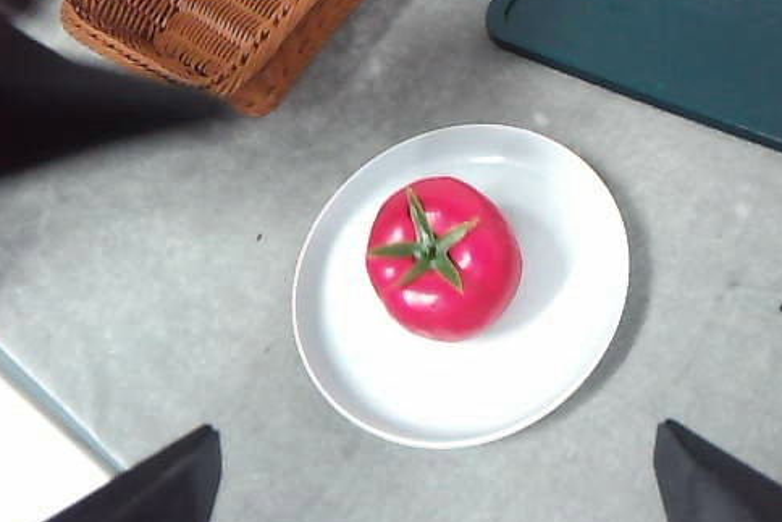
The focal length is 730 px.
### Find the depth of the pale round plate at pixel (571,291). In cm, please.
approx. 37.9 cm

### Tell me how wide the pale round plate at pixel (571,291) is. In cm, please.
approx. 18.4 cm

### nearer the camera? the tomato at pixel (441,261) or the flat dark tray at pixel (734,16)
the tomato

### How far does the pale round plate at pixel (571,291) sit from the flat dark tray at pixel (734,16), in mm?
approx. 188 mm

